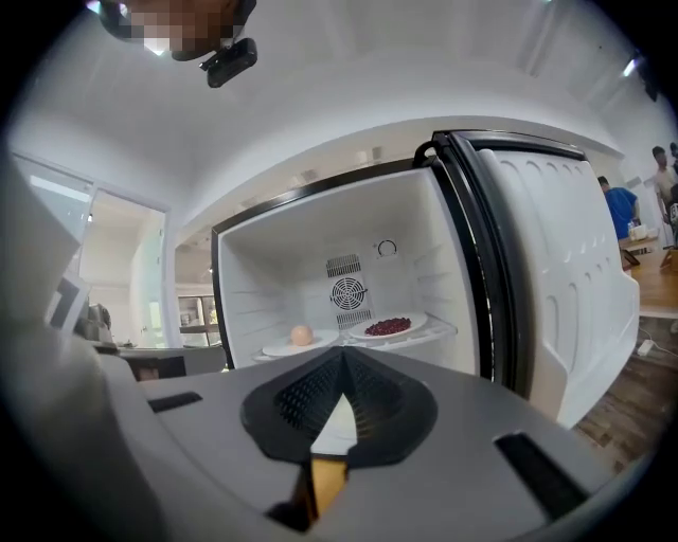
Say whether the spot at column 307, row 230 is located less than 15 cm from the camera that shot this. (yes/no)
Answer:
No.
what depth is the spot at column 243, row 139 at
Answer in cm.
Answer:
Around 127.7 cm.
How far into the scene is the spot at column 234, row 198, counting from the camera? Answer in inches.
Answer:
Around 50.2 in.
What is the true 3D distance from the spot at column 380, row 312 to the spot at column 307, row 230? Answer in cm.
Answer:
Around 25.4 cm.
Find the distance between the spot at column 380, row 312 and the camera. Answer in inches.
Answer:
Around 14.8 in.
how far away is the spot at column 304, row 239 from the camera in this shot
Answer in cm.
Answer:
Around 33.0 cm.
